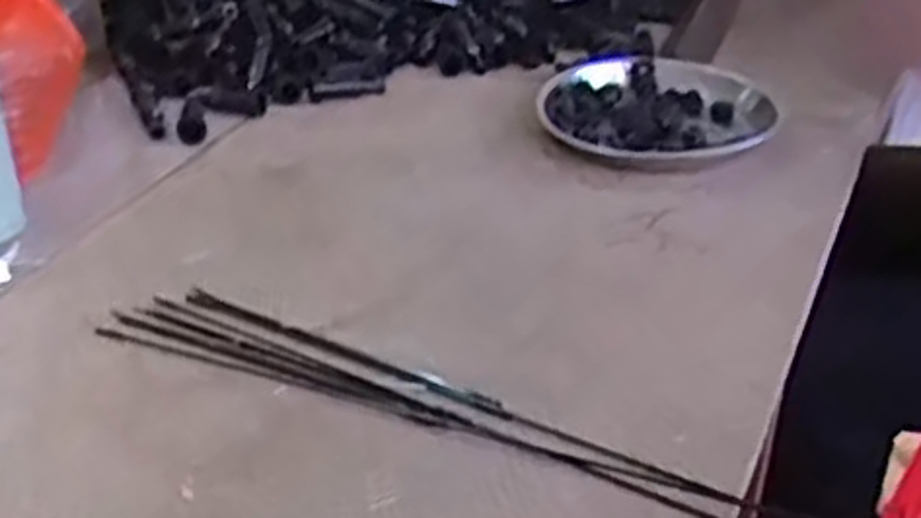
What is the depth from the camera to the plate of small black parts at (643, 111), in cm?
93.3
